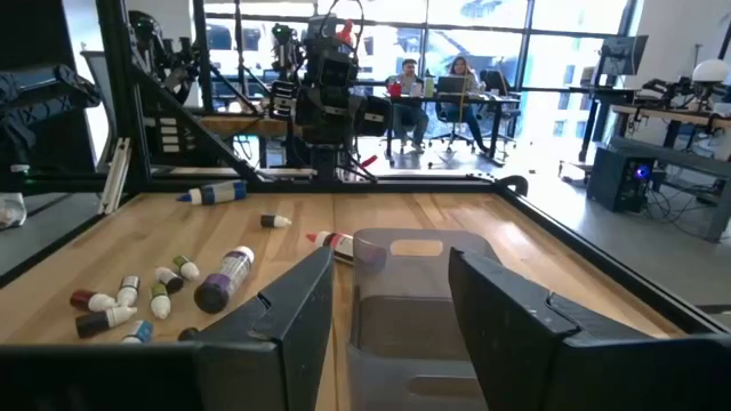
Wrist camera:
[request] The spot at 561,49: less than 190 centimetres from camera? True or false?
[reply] false
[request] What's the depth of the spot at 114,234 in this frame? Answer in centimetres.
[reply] Approximately 54.5 centimetres.
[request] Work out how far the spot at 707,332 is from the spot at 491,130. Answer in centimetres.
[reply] Best guess: 437.5 centimetres.
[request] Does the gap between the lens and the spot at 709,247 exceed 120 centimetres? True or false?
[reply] true
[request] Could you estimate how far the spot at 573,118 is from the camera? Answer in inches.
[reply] 172.7 inches.
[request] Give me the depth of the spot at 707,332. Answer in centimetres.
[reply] Somewhere near 36.2 centimetres.
